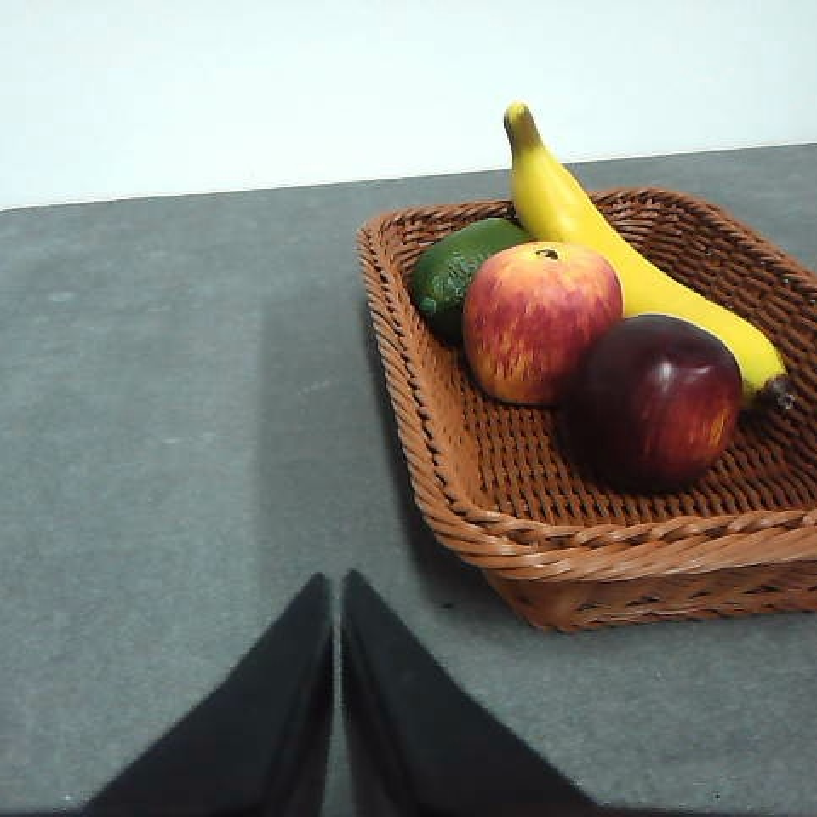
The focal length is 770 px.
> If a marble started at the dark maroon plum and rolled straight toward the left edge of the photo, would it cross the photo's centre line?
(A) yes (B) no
(A) yes
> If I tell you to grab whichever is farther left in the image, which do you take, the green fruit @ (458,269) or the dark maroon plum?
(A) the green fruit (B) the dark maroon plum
(A) the green fruit
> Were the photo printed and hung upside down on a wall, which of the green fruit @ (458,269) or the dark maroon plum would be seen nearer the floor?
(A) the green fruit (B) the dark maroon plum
(A) the green fruit
